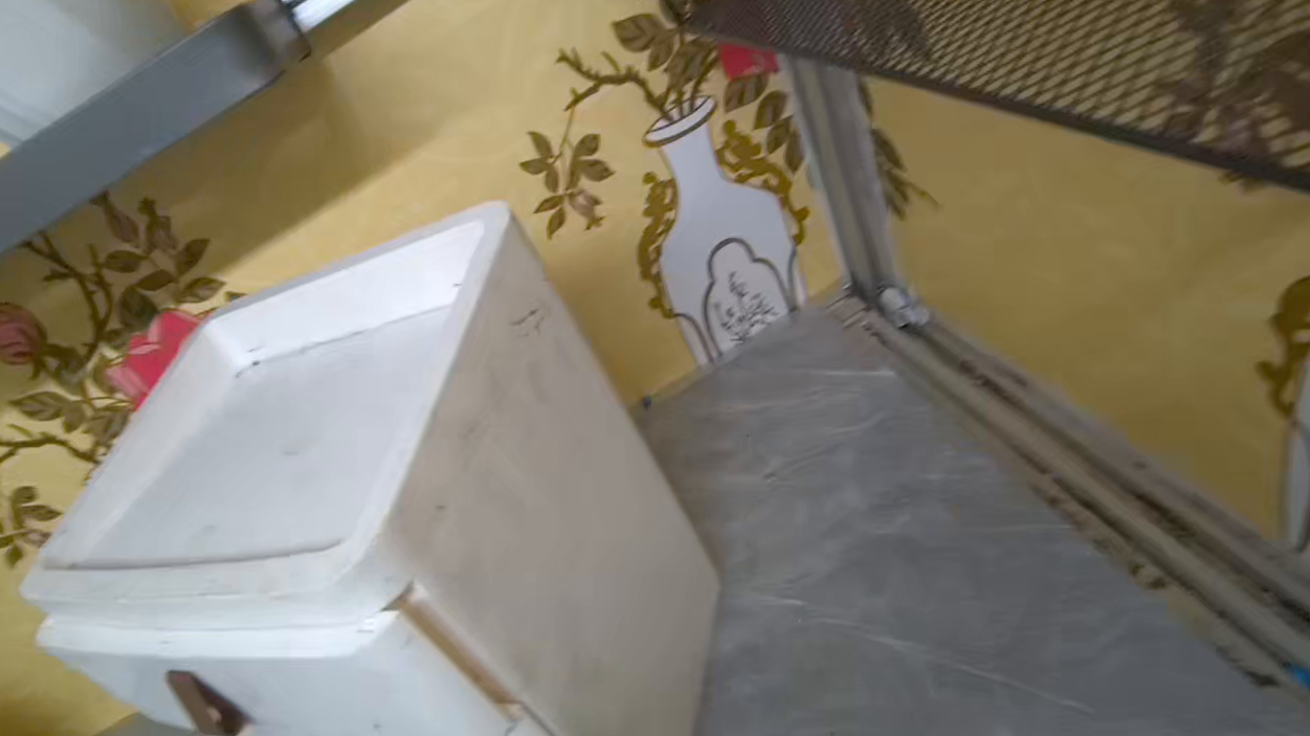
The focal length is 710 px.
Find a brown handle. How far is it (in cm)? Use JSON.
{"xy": [219, 717], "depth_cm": 31.7}
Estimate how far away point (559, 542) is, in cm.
35.0
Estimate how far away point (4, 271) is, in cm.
51.8
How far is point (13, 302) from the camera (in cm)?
52.7
